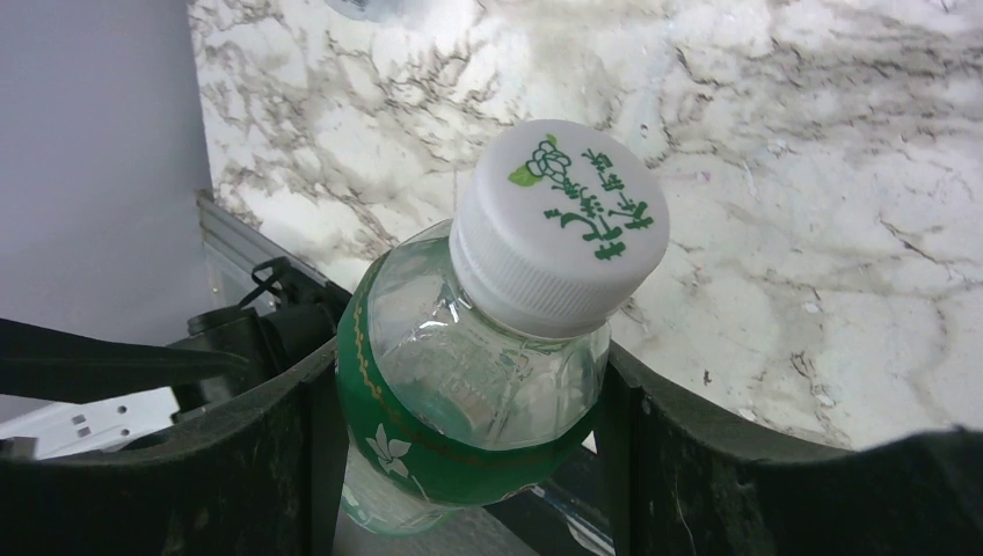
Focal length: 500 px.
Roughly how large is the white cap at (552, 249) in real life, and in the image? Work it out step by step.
Physical size ≈ 3.8 cm
Opposite edges: (516, 329), (604, 134)
Size in pixels = √((604 - 516)² + (329 - 134)²) = 214 px
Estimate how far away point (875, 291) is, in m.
0.207
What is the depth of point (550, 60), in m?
0.272
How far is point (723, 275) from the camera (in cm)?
24.6
